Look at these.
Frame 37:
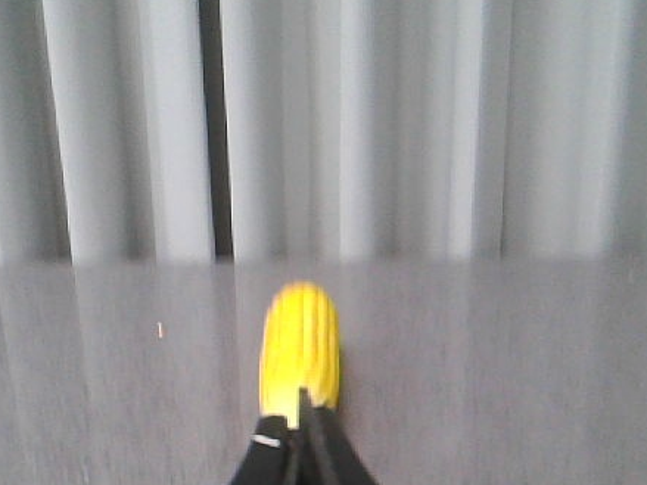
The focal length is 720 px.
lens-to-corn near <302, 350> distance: 40.7 cm
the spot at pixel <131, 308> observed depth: 61.8 cm
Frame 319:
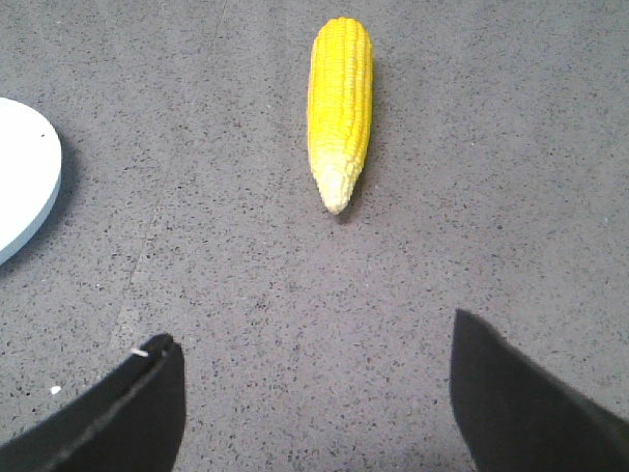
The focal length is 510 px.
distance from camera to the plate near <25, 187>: 35.9 cm
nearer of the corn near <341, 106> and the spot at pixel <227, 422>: the spot at pixel <227, 422>
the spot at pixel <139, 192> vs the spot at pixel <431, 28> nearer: the spot at pixel <139, 192>
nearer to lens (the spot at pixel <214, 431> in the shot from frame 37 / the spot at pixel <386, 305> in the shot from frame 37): the spot at pixel <214, 431> in the shot from frame 37
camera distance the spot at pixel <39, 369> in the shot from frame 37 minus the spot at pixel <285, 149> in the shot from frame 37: -26.0 cm
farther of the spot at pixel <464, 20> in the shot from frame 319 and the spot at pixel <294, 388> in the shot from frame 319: the spot at pixel <464, 20> in the shot from frame 319
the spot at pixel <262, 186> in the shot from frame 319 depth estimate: 36.8 cm
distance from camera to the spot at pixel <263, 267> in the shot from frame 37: 73.9 cm
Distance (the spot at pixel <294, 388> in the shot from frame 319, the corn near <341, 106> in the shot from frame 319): 19.0 cm
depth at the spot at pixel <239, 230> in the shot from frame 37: 76.5 cm
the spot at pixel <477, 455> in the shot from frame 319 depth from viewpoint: 10.5 cm
